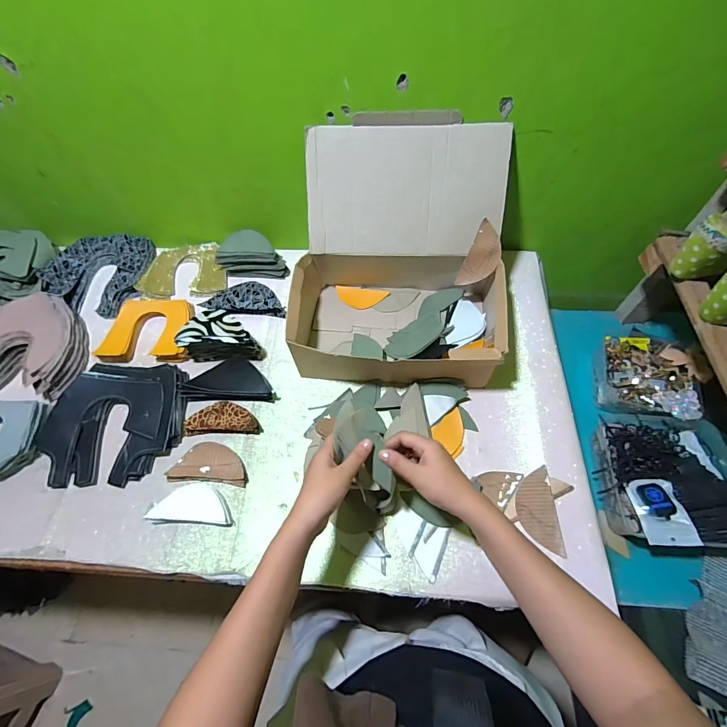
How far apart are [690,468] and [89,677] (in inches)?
58.56

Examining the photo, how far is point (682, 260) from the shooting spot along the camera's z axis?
0.527 m

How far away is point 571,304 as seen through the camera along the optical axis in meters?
0.838

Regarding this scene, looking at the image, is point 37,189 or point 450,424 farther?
point 37,189

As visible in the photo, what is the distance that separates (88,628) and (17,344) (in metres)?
0.935

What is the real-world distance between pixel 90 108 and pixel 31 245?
1.065ft

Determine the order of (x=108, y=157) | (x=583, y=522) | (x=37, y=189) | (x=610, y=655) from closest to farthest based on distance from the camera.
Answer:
(x=610, y=655)
(x=583, y=522)
(x=108, y=157)
(x=37, y=189)

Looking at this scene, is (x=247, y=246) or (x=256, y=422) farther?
(x=247, y=246)

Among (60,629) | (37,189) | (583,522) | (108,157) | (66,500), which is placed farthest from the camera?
(60,629)

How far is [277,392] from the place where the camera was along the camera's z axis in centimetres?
62.6

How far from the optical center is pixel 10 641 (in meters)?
1.055

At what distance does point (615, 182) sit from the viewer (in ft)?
1.950

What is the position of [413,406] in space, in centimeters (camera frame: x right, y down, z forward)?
(7.8, 6.8, 57.5)

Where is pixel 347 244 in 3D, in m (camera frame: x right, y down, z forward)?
(-0.026, -0.201, 0.618)

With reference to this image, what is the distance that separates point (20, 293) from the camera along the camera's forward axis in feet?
2.278

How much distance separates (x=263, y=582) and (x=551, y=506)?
37.5cm

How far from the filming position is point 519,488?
1.692 feet

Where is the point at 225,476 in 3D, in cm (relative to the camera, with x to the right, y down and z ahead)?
(-20.6, 16.8, 55.7)

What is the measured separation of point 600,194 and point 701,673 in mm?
714

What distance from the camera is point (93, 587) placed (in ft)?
3.623

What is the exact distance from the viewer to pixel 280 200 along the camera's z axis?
70.4cm

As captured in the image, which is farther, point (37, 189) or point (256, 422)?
point (37, 189)

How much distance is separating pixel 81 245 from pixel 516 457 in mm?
914
